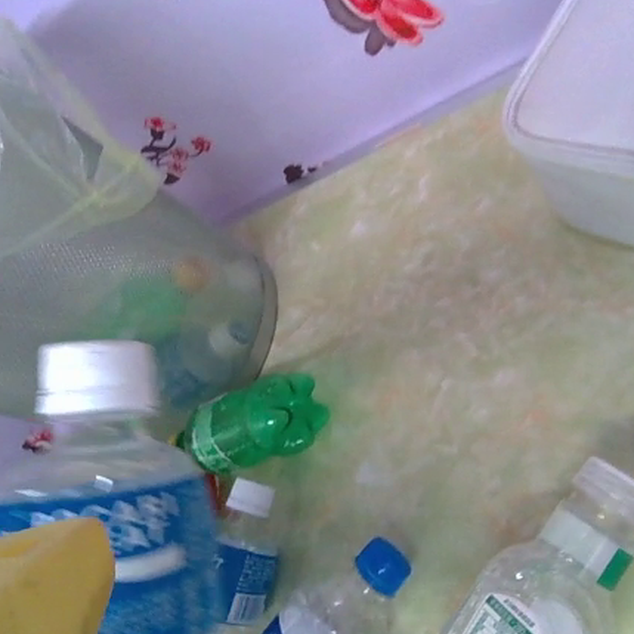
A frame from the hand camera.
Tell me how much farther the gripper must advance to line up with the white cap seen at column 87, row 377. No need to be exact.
Something like 0.08 meters.
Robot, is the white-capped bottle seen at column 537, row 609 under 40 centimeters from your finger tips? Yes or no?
Yes
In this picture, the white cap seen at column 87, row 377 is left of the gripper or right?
The white cap seen at column 87, row 377? left.
